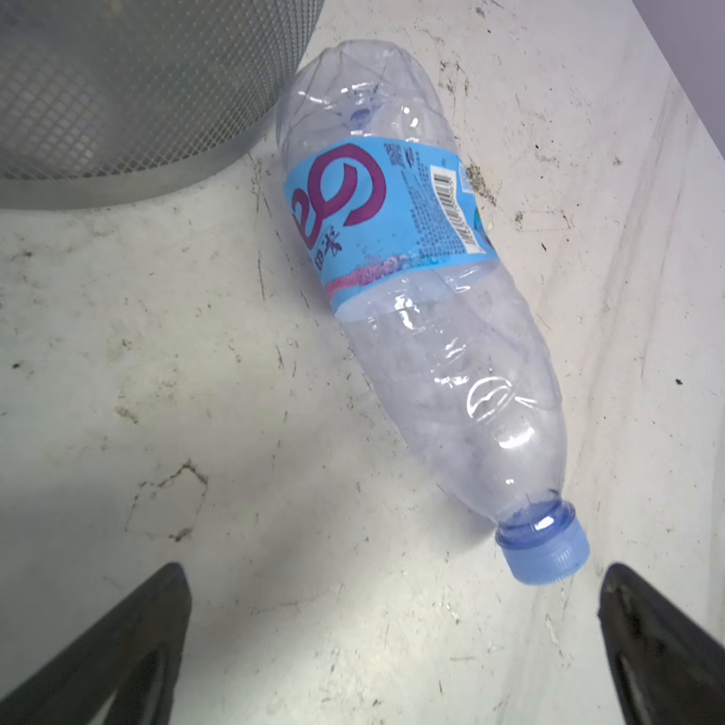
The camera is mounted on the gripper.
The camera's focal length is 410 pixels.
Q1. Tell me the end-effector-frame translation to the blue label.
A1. Left by 0.003 metres, up by 0.069 metres and forward by 0.080 metres.

